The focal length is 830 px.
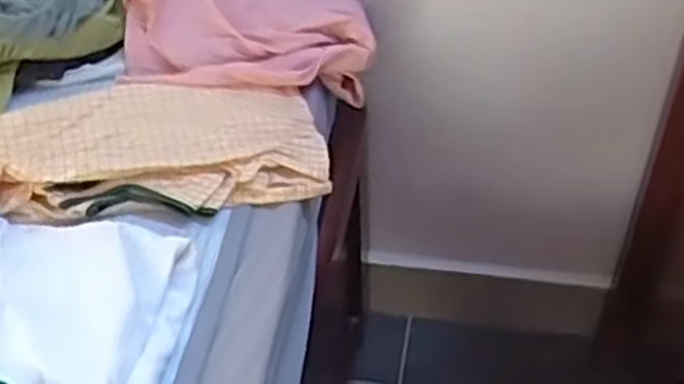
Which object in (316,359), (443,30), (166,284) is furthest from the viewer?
(316,359)

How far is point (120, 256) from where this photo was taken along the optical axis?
0.633m

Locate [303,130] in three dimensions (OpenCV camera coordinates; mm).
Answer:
(-36, -58, 789)

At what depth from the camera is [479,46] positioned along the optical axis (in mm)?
1025

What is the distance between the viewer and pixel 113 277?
62.4 cm

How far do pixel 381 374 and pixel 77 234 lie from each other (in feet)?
2.287

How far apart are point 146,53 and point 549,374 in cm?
79.6

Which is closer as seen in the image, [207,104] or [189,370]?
[189,370]

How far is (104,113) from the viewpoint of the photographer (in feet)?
2.505

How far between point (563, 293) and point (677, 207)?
0.817 feet

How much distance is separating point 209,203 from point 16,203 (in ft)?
0.524

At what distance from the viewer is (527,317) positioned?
4.251ft

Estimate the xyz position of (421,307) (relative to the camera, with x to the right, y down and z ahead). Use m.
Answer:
(0.127, 0.183, 1.308)

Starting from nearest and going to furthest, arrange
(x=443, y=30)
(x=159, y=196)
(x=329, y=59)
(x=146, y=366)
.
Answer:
(x=146, y=366), (x=159, y=196), (x=329, y=59), (x=443, y=30)

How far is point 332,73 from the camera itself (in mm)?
862

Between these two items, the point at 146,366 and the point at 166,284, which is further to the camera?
the point at 166,284

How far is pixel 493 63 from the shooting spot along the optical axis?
1.051 meters

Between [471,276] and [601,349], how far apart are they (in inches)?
9.22

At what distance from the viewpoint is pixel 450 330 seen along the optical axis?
1324 millimetres

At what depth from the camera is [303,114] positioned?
2.648 ft

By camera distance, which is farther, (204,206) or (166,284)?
(204,206)

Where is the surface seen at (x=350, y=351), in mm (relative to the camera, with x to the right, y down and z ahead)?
(13, 234, 1212)

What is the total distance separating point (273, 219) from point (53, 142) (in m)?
0.207
